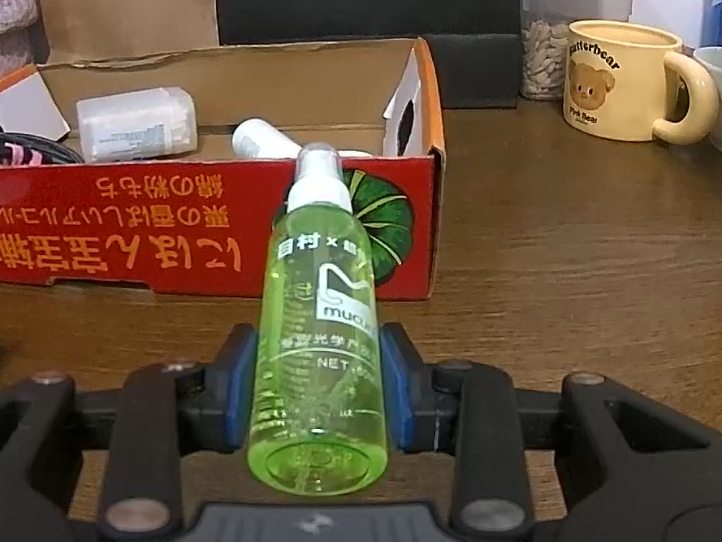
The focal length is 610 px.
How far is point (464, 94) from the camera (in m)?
0.510
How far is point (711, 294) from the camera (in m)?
0.251
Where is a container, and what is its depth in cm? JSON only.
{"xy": [147, 123], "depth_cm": 42.2}
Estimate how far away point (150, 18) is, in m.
0.552
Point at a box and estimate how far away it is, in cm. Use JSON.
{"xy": [175, 226], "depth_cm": 26.7}
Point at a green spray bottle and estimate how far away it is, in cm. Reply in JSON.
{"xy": [318, 395], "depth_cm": 11.5}
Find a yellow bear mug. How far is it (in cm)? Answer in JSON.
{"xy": [625, 72], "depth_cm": 40.4}
